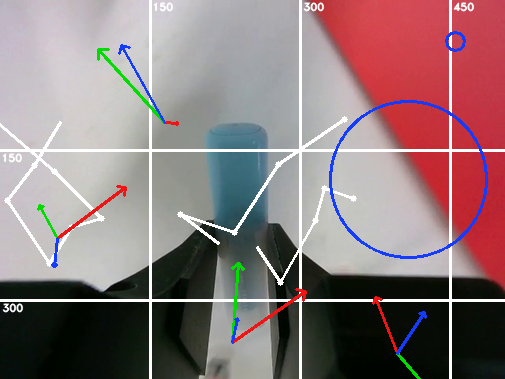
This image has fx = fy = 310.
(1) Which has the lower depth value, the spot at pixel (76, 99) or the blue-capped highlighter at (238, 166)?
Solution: The blue-capped highlighter at (238, 166) is closer.
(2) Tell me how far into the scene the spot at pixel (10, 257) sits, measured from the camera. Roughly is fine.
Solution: Roughly 9 in from the viewpoint.
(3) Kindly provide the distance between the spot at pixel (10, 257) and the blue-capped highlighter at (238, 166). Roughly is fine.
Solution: Approximately 9 in.
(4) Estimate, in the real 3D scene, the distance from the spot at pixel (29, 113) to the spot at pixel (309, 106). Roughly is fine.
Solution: Straight line: 6 in.
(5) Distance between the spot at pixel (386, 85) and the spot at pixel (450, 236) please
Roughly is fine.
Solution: Around 4 in.
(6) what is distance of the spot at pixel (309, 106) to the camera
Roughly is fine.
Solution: Close to 6 in.
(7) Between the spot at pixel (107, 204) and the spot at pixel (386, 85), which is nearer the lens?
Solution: The spot at pixel (386, 85) is closer.
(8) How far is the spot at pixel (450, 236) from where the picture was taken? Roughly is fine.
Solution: It's 7 in away.
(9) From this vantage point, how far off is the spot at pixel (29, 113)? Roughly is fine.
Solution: About 6 in from the camera.
